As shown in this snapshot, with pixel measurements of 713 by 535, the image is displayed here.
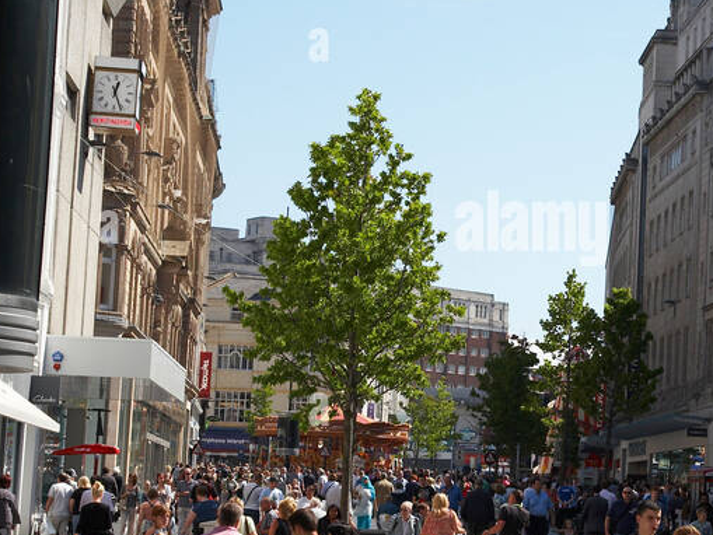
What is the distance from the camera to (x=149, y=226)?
71.9m

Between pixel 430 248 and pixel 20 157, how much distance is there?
45.0 metres

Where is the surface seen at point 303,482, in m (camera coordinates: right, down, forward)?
(-1.73, 7.05, 60.93)

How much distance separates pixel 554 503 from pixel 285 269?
13.5 m

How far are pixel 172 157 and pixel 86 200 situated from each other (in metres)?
24.5

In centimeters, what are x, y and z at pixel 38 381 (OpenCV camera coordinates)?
(-818, 296, 4882)

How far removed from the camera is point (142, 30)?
216ft

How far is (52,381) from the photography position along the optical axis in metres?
49.2

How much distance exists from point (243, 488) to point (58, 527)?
14.0ft

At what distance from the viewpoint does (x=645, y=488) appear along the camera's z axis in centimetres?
6071

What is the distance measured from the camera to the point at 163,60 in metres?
73.7

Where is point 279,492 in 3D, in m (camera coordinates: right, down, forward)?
(-1.70, 5.01, 41.46)

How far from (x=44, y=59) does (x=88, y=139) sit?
146ft

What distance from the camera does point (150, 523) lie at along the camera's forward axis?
26323 mm

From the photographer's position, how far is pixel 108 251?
61.5 m

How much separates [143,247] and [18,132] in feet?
195

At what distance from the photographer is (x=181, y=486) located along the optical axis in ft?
141

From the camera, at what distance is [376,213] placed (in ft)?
180
